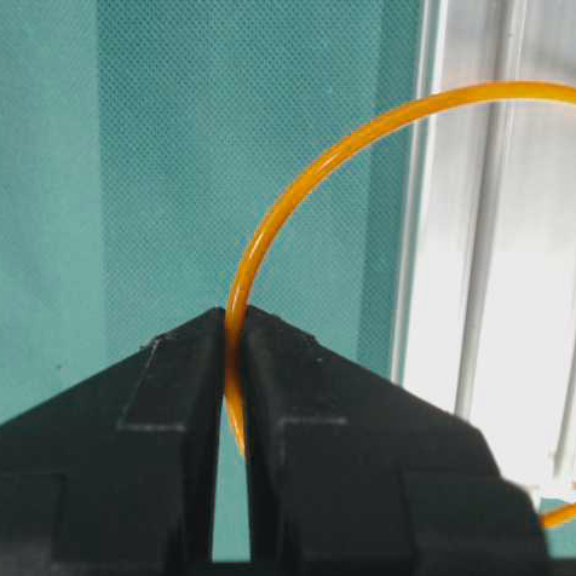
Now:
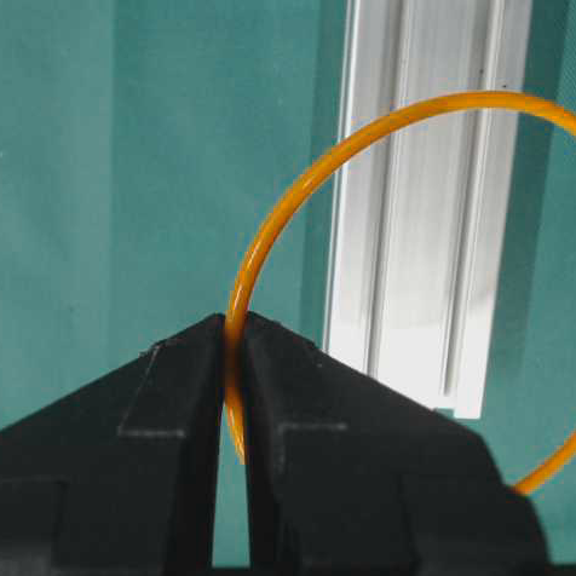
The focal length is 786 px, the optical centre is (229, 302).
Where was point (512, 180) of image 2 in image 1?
out of view
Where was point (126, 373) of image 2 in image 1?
on the gripper
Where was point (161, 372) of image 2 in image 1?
on the gripper
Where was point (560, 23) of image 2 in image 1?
out of view
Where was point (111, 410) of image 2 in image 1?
on the gripper
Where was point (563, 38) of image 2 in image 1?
out of view
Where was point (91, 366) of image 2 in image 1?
hidden
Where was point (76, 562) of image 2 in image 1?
on the gripper
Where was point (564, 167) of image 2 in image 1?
out of view
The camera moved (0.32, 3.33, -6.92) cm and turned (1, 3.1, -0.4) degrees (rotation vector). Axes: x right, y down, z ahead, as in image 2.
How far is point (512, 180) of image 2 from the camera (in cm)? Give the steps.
Same point in image 1: out of view, so can't triangulate
Depth ≈ 31.1 cm
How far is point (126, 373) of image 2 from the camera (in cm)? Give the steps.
Same point in image 1: it moves with the camera, so can't triangulate
Depth ≈ 10.7 cm
